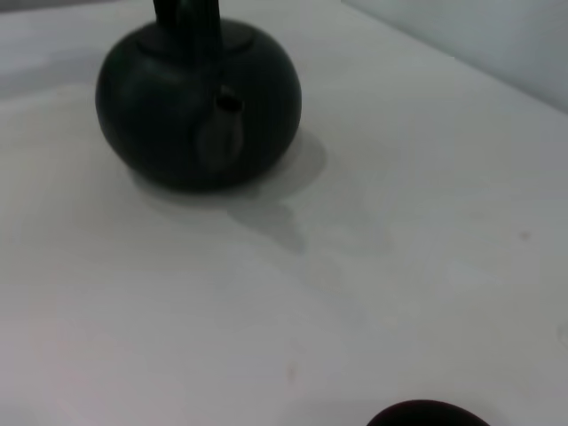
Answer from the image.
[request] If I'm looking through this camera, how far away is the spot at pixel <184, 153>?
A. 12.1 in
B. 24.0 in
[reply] A
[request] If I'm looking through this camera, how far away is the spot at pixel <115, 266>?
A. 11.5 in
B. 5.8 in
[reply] A
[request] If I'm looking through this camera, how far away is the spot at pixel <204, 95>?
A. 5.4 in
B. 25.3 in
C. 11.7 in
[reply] C
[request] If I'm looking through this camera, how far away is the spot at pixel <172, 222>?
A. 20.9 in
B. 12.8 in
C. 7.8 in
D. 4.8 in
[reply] B
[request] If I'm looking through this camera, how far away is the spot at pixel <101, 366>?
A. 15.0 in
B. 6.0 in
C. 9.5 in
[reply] C
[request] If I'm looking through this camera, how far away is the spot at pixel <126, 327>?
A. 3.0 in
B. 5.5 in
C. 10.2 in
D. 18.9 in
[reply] C
